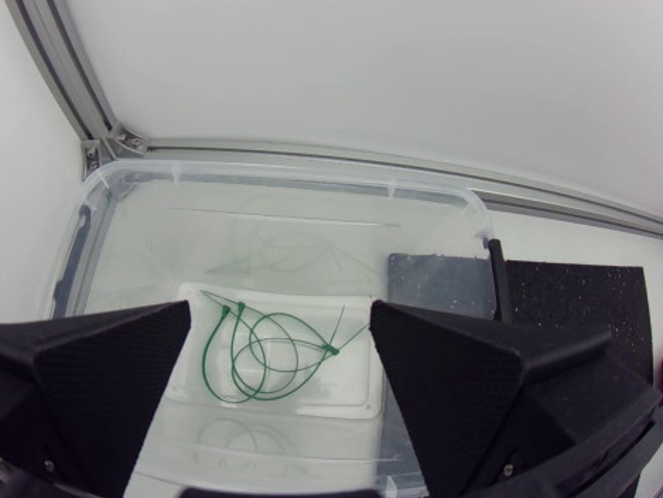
> What's the range from the camera to the surface at (x=410, y=219) in cm? Just the number.
22.5
> The surface at (x=118, y=136) nearer to the lens than the bin at (x=266, y=193)?
no
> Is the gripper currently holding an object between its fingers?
No, it is not.
> At what distance from the camera does the surface at (x=520, y=299) appear in cm? Just the number.
36.3
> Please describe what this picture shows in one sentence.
Two black gripper fingers are positioned above a clear plastic container holding several looped green cable ties, with a speckled black mat beside and partly beneath the container and a metal frame along white walls behind it.
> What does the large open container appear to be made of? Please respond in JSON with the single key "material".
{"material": "clear plastic"}
